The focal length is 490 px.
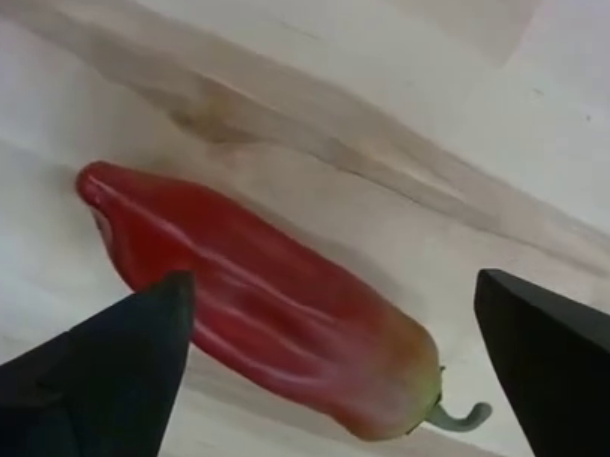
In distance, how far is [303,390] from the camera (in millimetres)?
146

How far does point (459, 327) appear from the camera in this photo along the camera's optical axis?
183 millimetres

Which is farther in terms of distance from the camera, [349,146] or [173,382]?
[349,146]

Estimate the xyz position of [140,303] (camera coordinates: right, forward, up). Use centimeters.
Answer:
(-2.9, 8.6, -1.3)

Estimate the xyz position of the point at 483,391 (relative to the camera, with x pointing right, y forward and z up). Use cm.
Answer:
(7.0, 19.3, -6.4)

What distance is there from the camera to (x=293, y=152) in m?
0.157

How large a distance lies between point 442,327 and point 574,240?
0.057 metres

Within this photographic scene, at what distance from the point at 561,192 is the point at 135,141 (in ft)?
0.475

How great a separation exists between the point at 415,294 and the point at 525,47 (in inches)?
3.56

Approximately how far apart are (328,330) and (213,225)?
45mm

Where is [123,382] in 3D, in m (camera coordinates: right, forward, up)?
(-0.027, 0.072, -0.023)

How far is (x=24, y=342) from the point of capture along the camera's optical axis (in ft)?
0.556

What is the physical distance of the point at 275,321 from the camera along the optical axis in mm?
141

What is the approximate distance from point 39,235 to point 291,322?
0.289 feet

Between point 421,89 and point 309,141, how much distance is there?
4.0 centimetres

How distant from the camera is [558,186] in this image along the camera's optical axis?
0.169 metres

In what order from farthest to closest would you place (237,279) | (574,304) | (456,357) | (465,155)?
(456,357) → (465,155) → (237,279) → (574,304)

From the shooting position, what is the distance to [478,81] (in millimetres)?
155

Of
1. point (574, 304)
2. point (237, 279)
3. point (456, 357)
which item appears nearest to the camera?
point (574, 304)

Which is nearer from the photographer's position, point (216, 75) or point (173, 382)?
point (173, 382)

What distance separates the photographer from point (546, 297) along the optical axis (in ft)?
0.294

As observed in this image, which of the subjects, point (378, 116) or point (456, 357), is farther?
point (456, 357)

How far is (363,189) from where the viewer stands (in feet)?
0.535
